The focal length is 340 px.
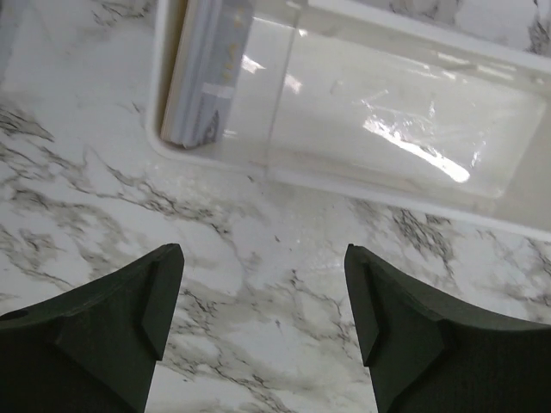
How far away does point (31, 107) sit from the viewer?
228 mm

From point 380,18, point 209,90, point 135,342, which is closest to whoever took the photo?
point 135,342

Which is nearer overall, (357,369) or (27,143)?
(27,143)

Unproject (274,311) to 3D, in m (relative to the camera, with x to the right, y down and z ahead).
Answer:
(-0.004, 0.088, 0.296)

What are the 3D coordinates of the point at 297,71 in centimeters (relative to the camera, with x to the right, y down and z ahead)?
(1.3, -9.2, 22.4)

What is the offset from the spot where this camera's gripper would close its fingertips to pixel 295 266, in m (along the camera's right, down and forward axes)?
(0.021, 0.027, 0.133)

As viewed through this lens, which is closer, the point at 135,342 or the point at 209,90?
the point at 135,342

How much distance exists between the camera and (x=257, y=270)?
0.923 feet

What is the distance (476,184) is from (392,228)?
0.238ft

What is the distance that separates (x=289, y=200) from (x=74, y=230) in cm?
16.9

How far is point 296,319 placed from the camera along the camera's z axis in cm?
30.1

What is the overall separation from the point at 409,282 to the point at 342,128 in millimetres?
161

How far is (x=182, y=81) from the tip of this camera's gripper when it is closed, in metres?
0.102

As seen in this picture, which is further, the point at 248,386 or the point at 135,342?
the point at 248,386

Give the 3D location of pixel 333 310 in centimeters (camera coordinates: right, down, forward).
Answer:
(4.9, 8.8, 30.0)

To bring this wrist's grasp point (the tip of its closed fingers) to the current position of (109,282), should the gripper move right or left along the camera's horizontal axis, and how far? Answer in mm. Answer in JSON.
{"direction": "left", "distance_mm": 43}

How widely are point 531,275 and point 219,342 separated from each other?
28.6 cm

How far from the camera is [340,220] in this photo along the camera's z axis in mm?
269

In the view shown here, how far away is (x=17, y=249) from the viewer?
0.866 ft

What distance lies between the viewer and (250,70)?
0.728 feet

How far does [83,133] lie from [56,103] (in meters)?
0.025

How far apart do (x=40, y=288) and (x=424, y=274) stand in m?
0.325

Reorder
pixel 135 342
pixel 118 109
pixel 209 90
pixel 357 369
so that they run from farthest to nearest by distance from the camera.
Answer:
1. pixel 357 369
2. pixel 118 109
3. pixel 209 90
4. pixel 135 342

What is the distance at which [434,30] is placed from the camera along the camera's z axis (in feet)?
0.546

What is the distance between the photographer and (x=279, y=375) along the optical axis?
12.73 inches

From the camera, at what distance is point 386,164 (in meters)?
0.250

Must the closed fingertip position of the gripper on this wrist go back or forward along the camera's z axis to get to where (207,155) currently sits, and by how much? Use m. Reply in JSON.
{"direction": "forward", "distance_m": 0.044}
